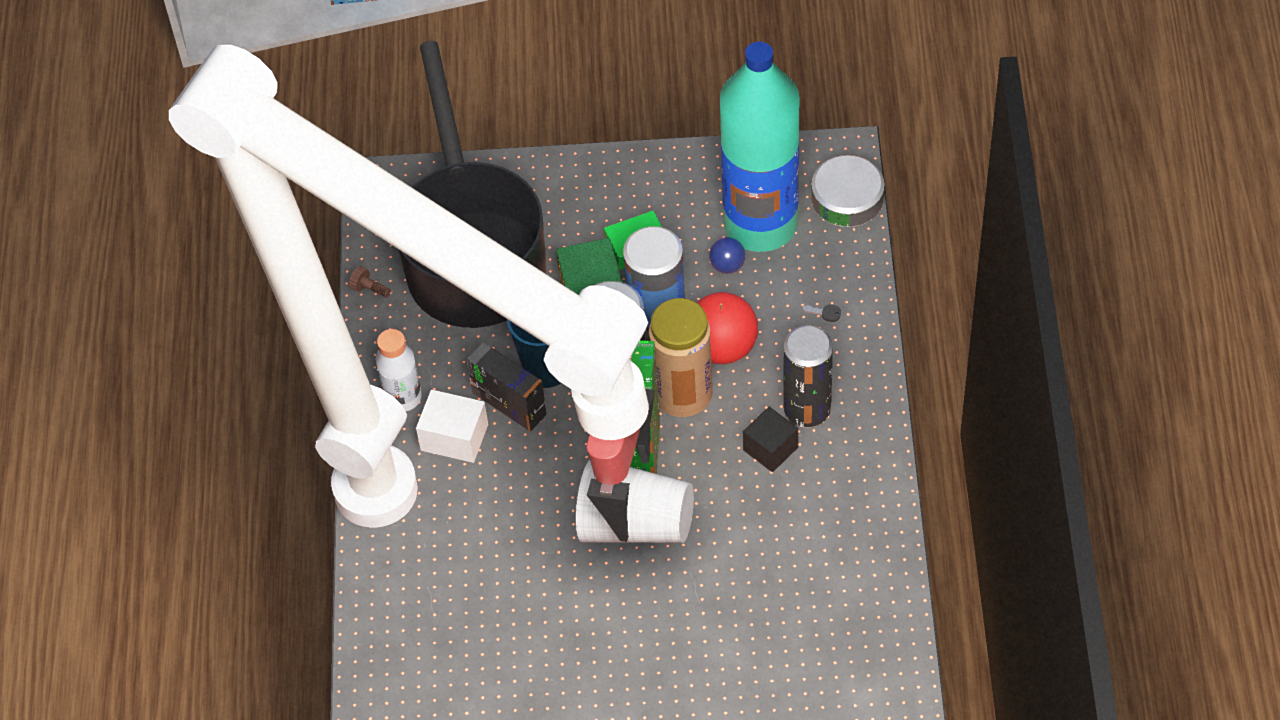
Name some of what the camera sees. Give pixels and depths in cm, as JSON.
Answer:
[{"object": "bottle", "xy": [398, 369], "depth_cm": 302.3}, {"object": "cup", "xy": [646, 510], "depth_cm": 274.0}]

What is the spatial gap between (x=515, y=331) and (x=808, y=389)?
33.7cm

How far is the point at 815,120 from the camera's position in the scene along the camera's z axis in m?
4.232

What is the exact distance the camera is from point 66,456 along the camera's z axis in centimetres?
395.6

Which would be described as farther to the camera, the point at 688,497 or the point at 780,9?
the point at 780,9

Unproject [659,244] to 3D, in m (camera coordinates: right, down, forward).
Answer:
(0.022, -0.129, 3.053)

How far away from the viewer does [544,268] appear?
10.396 ft

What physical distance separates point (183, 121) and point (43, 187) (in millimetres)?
1821

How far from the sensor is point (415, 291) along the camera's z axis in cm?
314.3

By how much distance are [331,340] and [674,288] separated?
477 millimetres

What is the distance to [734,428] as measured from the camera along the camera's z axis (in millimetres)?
3060

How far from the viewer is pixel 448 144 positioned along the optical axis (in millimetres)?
3171

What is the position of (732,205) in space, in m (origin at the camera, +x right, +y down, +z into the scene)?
(0.106, -0.177, 3.139)

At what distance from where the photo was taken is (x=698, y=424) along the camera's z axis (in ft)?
10.057

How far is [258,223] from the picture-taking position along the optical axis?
259.7cm

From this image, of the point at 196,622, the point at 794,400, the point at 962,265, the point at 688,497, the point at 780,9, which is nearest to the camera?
the point at 688,497

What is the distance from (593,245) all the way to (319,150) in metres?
0.719

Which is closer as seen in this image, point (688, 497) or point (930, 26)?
point (688, 497)
